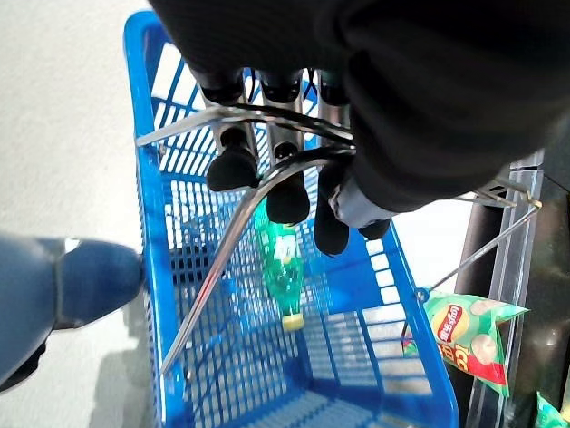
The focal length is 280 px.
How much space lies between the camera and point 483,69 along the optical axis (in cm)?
4.3

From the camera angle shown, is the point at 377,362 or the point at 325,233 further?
the point at 377,362

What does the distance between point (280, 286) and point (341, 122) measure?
0.924ft

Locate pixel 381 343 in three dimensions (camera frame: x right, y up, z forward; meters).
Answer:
(0.117, -0.158, 0.337)

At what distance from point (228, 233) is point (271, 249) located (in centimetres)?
24.2

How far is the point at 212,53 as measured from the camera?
0.076m

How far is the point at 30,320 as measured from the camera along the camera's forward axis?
148 millimetres

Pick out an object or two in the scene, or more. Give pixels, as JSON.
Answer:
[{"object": "green bottle", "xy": [281, 267]}]

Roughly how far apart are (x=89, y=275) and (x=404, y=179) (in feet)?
0.748

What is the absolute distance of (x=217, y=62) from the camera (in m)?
0.079

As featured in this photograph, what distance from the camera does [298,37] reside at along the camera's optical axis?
0.216 feet

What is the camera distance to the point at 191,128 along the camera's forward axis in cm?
12.6

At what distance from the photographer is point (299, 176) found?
0.430 ft

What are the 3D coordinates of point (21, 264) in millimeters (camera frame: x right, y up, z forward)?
(-140, -27, 151)

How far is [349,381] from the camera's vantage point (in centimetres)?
35.4

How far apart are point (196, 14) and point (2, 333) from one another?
0.528 feet

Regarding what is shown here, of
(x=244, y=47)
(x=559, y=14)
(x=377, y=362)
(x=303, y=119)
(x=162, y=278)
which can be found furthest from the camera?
(x=377, y=362)

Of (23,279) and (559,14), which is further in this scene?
(23,279)
